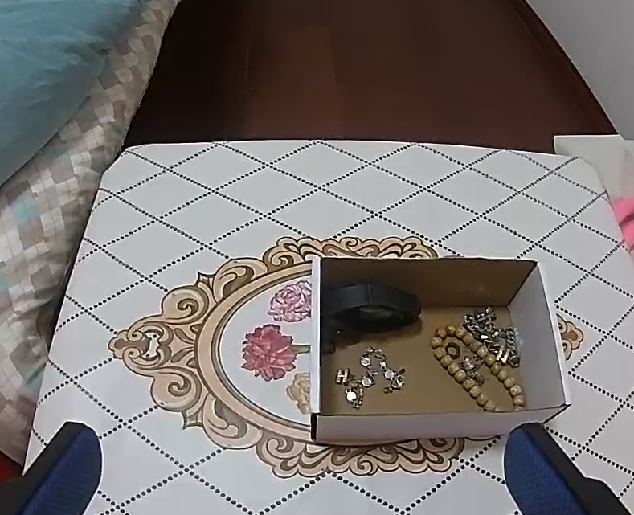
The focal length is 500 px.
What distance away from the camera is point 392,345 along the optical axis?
39.8cm

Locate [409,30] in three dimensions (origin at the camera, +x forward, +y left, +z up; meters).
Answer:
(1.504, -0.310, 0.758)

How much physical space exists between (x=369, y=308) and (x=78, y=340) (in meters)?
0.253

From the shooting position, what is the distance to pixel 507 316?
41.2 cm

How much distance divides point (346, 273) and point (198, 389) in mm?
149

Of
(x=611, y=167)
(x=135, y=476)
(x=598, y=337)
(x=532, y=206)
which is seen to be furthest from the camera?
(x=611, y=167)

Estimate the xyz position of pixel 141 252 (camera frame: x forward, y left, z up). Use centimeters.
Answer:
(44.8, 16.6, 0.6)

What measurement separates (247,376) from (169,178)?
23.7cm

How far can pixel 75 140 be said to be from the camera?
1.741ft

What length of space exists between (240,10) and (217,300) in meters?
1.470

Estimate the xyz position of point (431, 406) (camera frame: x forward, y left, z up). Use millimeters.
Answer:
(369, -91, -116)

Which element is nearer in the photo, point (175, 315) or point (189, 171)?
point (175, 315)

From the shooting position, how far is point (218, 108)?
1.253 metres

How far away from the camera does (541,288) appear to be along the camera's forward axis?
354mm

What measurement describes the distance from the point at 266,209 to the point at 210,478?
25.7cm

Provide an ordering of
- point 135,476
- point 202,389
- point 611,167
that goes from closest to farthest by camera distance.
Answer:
1. point 135,476
2. point 202,389
3. point 611,167

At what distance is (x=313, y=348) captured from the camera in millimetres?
321

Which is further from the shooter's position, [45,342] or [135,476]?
[45,342]

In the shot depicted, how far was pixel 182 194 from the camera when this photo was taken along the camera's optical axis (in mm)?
490

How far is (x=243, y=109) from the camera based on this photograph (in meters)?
1.251

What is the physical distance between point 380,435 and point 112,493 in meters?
0.209

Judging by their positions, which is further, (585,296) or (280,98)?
(280,98)

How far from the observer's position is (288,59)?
138.3 cm
